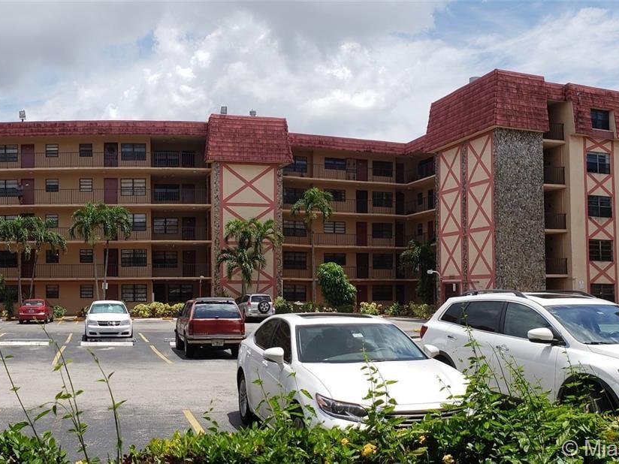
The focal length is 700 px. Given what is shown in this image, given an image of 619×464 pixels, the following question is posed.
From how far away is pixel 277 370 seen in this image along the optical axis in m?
7.85

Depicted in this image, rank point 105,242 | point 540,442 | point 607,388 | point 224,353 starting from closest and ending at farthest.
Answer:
point 540,442
point 607,388
point 224,353
point 105,242

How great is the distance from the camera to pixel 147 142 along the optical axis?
49.0m

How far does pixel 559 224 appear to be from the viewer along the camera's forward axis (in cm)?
4178

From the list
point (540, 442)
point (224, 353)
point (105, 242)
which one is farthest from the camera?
point (105, 242)

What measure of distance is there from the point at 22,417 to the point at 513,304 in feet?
22.3

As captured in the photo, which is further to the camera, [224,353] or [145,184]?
[145,184]

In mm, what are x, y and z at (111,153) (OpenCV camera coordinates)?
(-14208, -5663, 48539)

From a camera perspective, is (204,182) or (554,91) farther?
(204,182)

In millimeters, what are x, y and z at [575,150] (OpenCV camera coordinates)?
(14671, -4571, 41651)

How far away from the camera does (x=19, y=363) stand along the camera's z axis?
16540 millimetres

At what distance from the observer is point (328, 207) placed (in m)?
47.9

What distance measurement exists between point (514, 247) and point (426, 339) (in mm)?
29559

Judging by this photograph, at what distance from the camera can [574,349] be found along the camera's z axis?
28.0ft

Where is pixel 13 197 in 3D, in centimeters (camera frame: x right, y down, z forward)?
(-2109, -251, 4730)

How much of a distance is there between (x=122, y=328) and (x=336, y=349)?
1800cm

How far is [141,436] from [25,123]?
43.8 m

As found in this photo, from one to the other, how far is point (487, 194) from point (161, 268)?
23.1 meters

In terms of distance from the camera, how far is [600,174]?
139 ft

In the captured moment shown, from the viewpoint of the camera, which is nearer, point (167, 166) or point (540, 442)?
point (540, 442)

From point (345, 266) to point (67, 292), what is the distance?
2105 cm

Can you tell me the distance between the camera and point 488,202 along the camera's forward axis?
130 feet

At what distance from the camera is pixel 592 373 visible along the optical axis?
7.93 meters
